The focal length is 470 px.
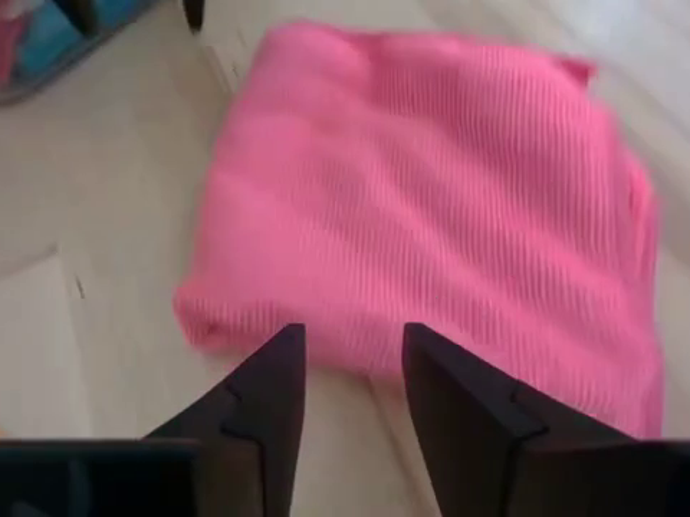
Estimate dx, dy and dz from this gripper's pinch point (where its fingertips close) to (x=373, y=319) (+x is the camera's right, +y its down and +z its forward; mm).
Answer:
(5, 0, 38)

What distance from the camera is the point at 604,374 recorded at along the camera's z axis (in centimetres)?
13.8

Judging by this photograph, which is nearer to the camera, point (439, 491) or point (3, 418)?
point (439, 491)

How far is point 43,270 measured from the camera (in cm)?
18.2

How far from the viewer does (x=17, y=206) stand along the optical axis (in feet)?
0.651

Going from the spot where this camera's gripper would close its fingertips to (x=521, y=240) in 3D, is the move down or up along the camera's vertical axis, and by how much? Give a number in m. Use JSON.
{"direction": "up", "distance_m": 0.025}

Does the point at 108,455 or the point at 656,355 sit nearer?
the point at 108,455

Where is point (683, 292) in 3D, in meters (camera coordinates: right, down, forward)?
(0.114, 0.011, 0.164)

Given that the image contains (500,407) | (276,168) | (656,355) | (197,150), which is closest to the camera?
(500,407)

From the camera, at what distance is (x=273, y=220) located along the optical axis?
0.165m

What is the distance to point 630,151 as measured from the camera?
0.194 meters

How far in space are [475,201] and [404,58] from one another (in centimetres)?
6.3

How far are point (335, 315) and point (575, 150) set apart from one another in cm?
9.6

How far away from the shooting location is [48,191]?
20.2cm

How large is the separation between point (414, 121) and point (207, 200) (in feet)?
0.271

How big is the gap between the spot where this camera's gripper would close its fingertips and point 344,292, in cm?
4.3

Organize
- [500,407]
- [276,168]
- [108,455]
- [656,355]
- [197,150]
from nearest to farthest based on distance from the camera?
[108,455] < [500,407] < [656,355] < [276,168] < [197,150]

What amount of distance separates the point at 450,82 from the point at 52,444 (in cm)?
16.9

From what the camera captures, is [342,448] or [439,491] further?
[342,448]

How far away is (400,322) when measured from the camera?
14.7 cm

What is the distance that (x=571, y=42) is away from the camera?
226mm

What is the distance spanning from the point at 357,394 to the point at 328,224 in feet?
0.191

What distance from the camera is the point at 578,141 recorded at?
0.519 ft

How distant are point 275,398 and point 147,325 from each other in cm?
11.7

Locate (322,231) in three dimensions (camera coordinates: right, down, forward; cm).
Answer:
(-0.8, -0.9, 16.3)

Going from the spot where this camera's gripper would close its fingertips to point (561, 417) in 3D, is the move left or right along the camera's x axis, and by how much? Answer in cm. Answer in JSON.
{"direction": "right", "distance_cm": 2.6}

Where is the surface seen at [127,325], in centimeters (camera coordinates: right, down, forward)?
(-8.1, 2.5, 16.9)
